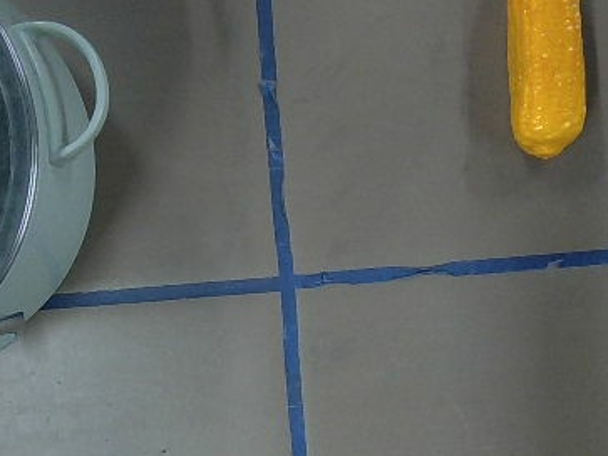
depth of the spot at (312, 399)
(in cm) Tell me briefly.
51.9 centimetres from the camera.
Tell me how far into the scene the spot at (489, 71) sits, measured from the camera. (in cm) Tell me briefly.
Estimated at 52.4 centimetres.
Give the depth of the spot at (159, 96) relative to the camera. (in cm) Answer in a sentence.
Its depth is about 51.6 centimetres.
From where this photo was taken, how far away is the spot at (228, 292), in cm? Tell me briefly.
Close to 51.8 centimetres.
From the spot at (558, 391), how far is the spot at (459, 133), in cm? Tell me briefly.
About 18.4 centimetres apart.
What depth would a depth sensor at the camera report for the spot at (499, 252), in cm? Tell me briefly.
Estimated at 52.4 centimetres.
I want to know how far the spot at (459, 133) is from the camera. (in cm) Tell me briefly.
52.3 centimetres.
